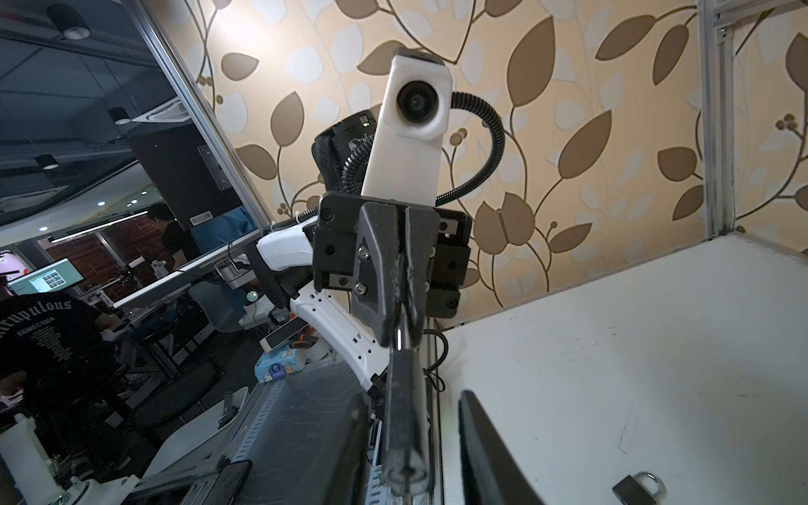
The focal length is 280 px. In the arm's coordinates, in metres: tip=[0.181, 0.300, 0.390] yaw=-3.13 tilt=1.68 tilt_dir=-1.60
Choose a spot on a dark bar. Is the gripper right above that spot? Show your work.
Dark bar: pixel (404, 415)
Going straight down, the gripper lands: below the image
Error right in the image: about 0.003 m
Error up in the image: about -0.012 m (measured parallel to the ground, though from here the point appears above the landing spot)
Image right, in the arm's axes = (cos(yaw), sin(yaw)) = (cos(-3.13), sin(-3.13)) = (-1.000, -0.012)
Image up, in the arm's axes = (-sin(yaw), cos(yaw)) = (0.012, -1.000)
Move = error right * image right + error up * image up = 0.003 * (-1.000, -0.012) + (-0.012) * (0.012, -1.000) = (-0.003, 0.012) m
Goal = tip + move = (0.181, 0.300) + (-0.003, 0.012) = (0.178, 0.312) m
Distance to move = sqrt((-0.003)^2 + 0.012^2) = 0.012 m
Lined up (within 0.02 m)? 0.012 < 0.02, so yes
